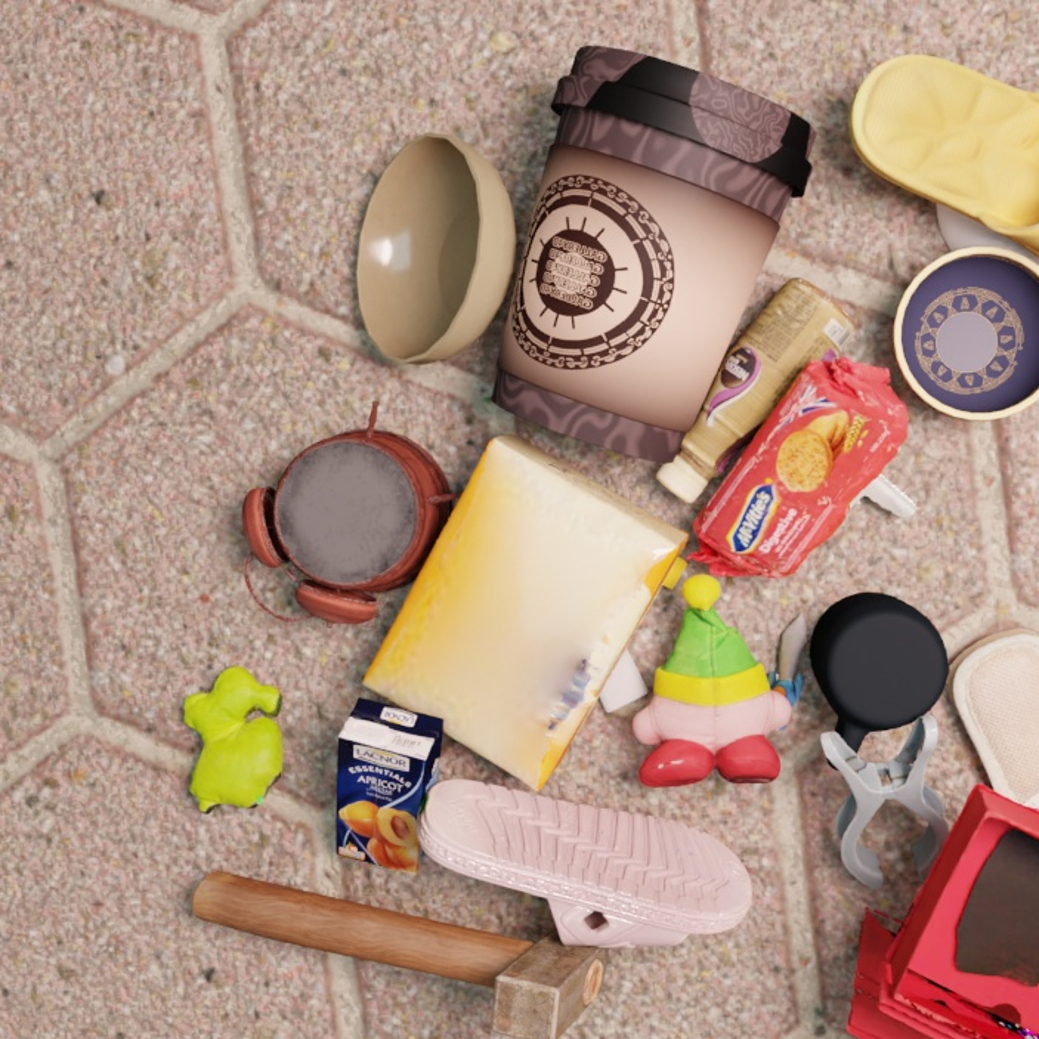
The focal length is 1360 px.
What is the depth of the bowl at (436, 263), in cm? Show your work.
Edges: (434, 134), (434, 361)
Physical size ≈ 15.3 cm
Size in pixels = 361 - 134 = 227 px
Distance from the camera = focal length · physical size / size in pixels = 1360 · 15.3 / 227 = 91.7 cm
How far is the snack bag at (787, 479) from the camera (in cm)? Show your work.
Edges: (881, 367), (728, 576)
Physical size ≈ 17.0 cm
Size in pixels = √((881 - 728)² + (576 - 367)²) = 259 px
Distance from the camera = focal length · physical size / size in pixels = 1360 · 17.0 / 259 = 89.3 cm
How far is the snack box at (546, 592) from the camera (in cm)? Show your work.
Edges: (595, 481), (451, 738)
Physical size ≈ 19.8 cm
Size in pixels = √((595 - 451)² + (738 - 481)²) = 295 px
Distance from the camera = focal length · physical size / size in pixels = 1360 · 19.8 / 295 = 91.3 cm
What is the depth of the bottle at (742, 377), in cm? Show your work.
Edges: (828, 297), (656, 479)
Physical size ≈ 17.0 cm
Size in pixels = √((828 - 656)² + (479 - 297)²) = 250 px
Distance from the camera = focal length · physical size / size in pixels = 1360 · 17.0 / 250 = 92.5 cm
